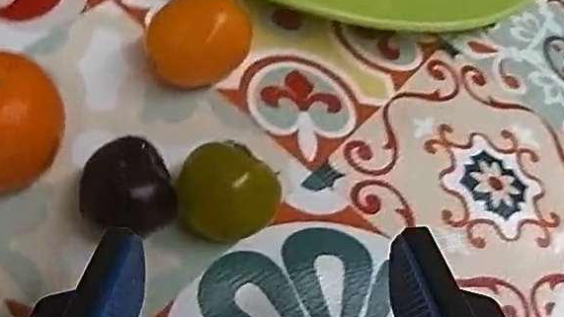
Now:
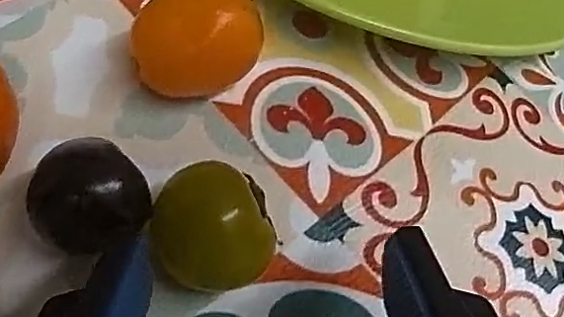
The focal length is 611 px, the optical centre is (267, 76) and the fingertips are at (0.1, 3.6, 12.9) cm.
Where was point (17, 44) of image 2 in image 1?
[48, 57]
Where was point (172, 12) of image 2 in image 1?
[178, 19]
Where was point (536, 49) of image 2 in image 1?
[479, 24]
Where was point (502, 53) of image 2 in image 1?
[449, 29]
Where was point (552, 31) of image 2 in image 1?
[491, 7]
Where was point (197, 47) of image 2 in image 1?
[200, 46]
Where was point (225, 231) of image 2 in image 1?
[238, 192]
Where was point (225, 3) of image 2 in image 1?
[220, 8]
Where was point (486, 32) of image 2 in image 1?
[434, 13]
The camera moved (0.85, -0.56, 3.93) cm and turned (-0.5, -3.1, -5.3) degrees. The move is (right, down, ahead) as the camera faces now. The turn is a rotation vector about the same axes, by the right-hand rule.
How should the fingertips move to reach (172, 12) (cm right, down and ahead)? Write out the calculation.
Same point in image 1: (178, 19)
Lens distortion: small
Corrected for the turn = (178, 19) rotated by (0.5, 3.1, 5.3) degrees = (217, 8)
Disparity in x = 217 - 172 = 45 px
Pixels from centre = 217 - 267 = -50 px
Depth = (focal length * move right - pixels from centre * move ahead) / disparity = (611 * 0.85 - (-50) * 3.93) / 45 = (519.35 - (-196.5)) / 45 = 715.85 / 45 = 15.9 cm
Right of the camera = (x - centre x) * depth / focal length = (172 - 267) * 15.9 / 611 = -2.5 cm
Down from the camera = (y - centre y) * depth / focal length = (12 - 76) * 15.9 / 611 = -1.7 cm
From the fingertips = (right, down, depth) - fingertips = (-2.5, -1.7, 15.9) - (0.1, 3.6, 12.9) = (-2.6, -5.3, 3.0) cm
Would the fingertips close on that exact spot? no
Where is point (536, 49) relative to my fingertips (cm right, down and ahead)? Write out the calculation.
Same point in image 1: (479, 24)
Lens distortion: too large to triangulate
Estimated depth ≈ 18.3 cm
Right of the camera ≈ 8.7 cm
Down from the camera ≈ -0.9 cm
From the fingertips = (right, down, depth) - fingertips = (8.7, -0.9, 18.3) - (0.1, 3.6, 12.9) = (8.6, -4.5, 5.4) cm
Would the fingertips close on that exact spot? no
